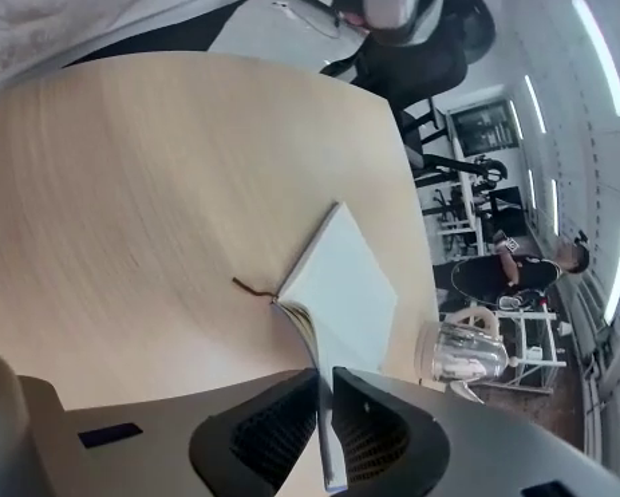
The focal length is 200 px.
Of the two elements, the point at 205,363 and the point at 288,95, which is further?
the point at 288,95

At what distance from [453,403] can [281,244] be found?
0.174 meters

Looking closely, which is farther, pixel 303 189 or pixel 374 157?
pixel 374 157

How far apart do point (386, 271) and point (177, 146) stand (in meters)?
0.321

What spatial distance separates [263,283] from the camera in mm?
175

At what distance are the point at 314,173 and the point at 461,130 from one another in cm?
557.6

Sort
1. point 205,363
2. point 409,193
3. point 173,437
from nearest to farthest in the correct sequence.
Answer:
point 173,437
point 205,363
point 409,193

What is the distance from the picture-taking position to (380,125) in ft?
1.235

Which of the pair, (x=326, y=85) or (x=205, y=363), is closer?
(x=205, y=363)

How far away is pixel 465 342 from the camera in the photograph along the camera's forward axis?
0.352 metres

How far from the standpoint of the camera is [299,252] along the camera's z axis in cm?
20.6

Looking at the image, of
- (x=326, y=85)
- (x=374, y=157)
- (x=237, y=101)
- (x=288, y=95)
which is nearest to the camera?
(x=237, y=101)

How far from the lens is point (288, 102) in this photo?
8.68 inches

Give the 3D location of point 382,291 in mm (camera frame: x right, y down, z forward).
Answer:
(112, 65, 295)

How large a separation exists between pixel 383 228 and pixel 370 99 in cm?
27.6

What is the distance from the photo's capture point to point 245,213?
0.564 feet

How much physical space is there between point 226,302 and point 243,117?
173 mm

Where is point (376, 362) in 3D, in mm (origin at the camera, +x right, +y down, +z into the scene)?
(100, 169, 263)

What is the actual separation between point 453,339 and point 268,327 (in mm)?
438

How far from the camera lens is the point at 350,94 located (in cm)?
31.5

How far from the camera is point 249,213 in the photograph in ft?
0.574

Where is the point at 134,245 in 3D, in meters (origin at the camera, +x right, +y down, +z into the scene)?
(-0.118, -0.005, 0.114)

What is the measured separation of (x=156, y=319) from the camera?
11.6cm
